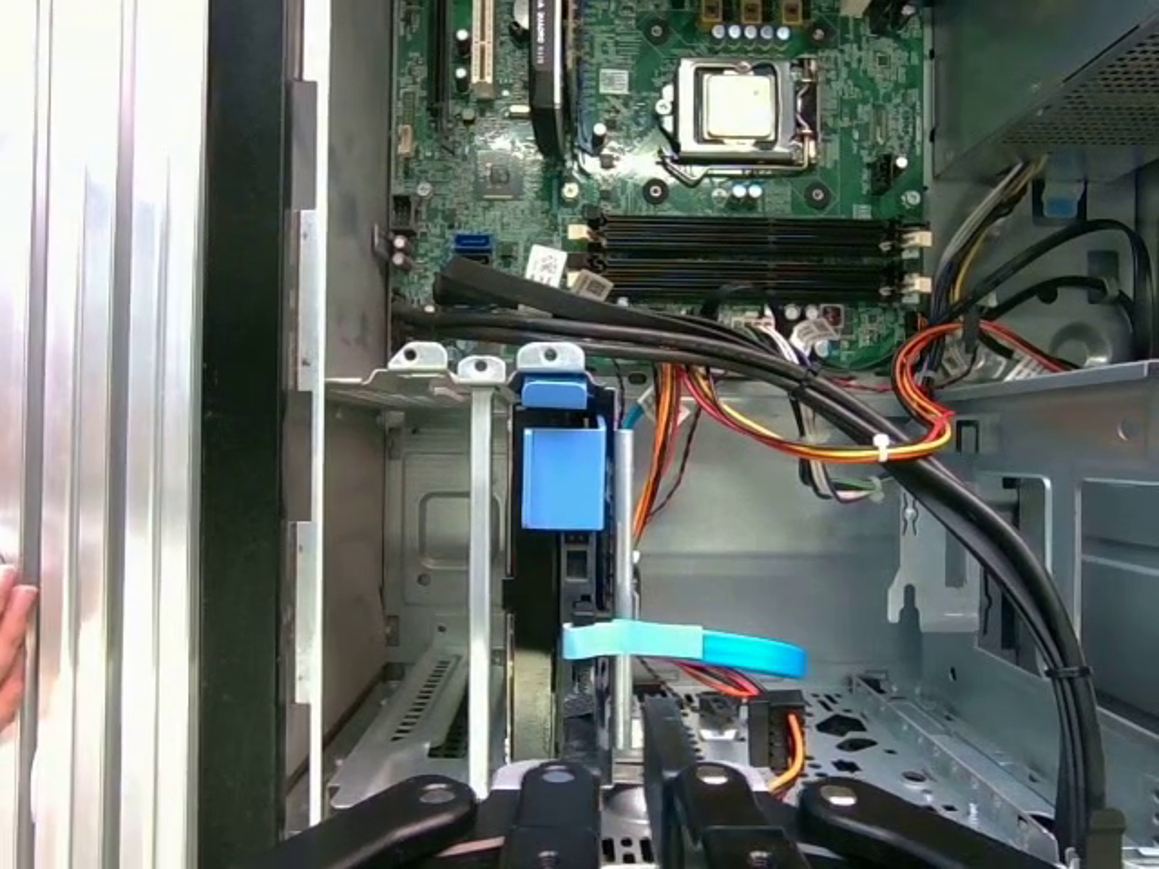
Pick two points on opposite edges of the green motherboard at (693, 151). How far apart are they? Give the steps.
Real span ≈ 24.4 cm
Edge pixels: (397, 151), (922, 151)
Span in pixels = 922 - 397 = 525 px
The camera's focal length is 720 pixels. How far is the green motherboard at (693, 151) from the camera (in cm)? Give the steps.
Depth = focal length × real span / span in pixels = 720 × 24.4 / 525 = 33.5 cm
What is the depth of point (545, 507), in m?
0.18
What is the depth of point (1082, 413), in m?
0.23
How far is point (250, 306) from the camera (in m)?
0.17
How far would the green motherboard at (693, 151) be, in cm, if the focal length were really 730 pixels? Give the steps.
Depth = focal length × real span / span in pixels = 730 × 24.4 / 525 = 33.9 cm
